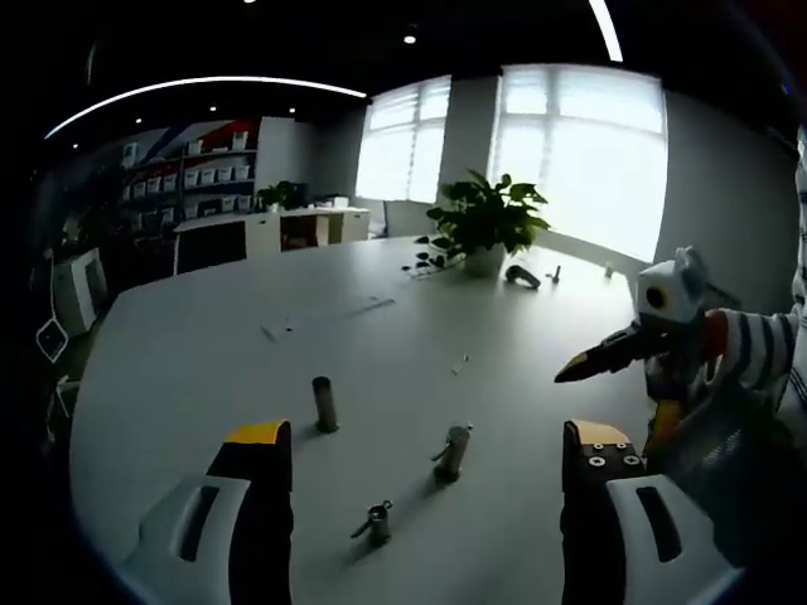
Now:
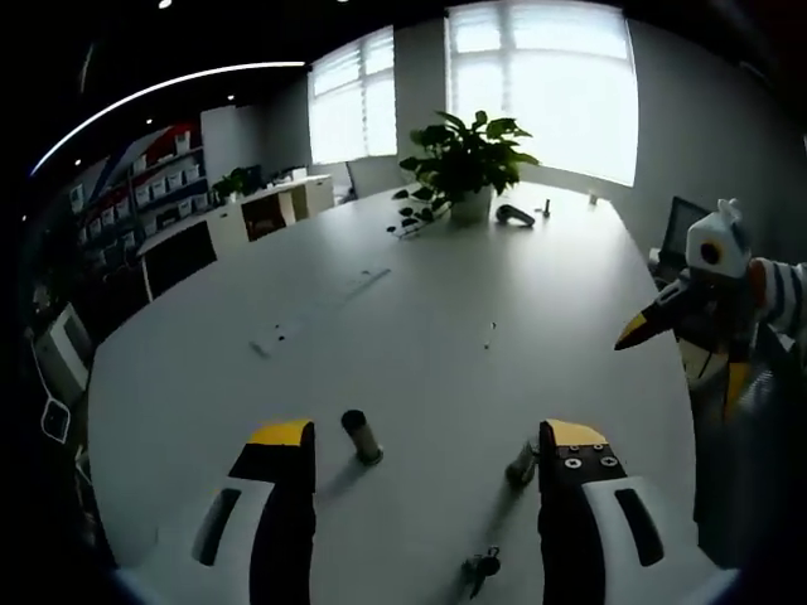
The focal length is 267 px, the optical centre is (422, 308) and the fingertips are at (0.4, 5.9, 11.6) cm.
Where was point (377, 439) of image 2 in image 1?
[339, 418]
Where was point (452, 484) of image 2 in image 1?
[387, 465]
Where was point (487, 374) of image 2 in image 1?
[449, 394]
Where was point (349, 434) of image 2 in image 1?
[315, 393]
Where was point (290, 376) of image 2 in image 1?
[287, 358]
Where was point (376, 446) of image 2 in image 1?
[335, 417]
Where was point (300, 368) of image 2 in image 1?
[297, 355]
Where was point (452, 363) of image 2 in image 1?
[421, 379]
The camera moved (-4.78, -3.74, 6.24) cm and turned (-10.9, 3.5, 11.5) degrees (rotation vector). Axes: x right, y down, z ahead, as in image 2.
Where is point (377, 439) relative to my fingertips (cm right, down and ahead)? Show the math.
In image 1: (339, 418)
Lens distortion: small
Without the rotation = (339, 418) rotated by (10.9, -3.5, -11.5) degrees = (344, 379)
Disparity in y = 379 - 439 = -60 px
Pixels from centre = 379 - 308 = 71 px
Depth = (focal length * move down - pixels from centre * move ahead) / disparity = (267 * (-3.74) - 71 * 6.24) / (-60) = (-998.58 - 443.04) / (-60) = -1441.62 / (-60) = 24.0 cm
Right of the camera ~ -4.5 cm
Down from the camera ~ 13.1 cm
Offset = (right, down, depth) - fingertips = (-4.5, 13.1, 24.0) - (0.4, 5.9, 11.6) = (-4.9, 7.2, 12.4) cm
Is that point where the fingertips would close? no
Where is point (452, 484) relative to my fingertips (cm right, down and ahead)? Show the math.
In image 1: (387, 465)
Lens distortion: too large to triangulate
Depth ~ 19.5 cm
Right of the camera ~ 2.6 cm
Down from the camera ~ 15.4 cm
Offset = (right, down, depth) - fingertips = (2.6, 15.4, 19.5) - (0.4, 5.9, 11.6) = (2.2, 9.5, 7.9) cm
Is that point where the fingertips would close? no
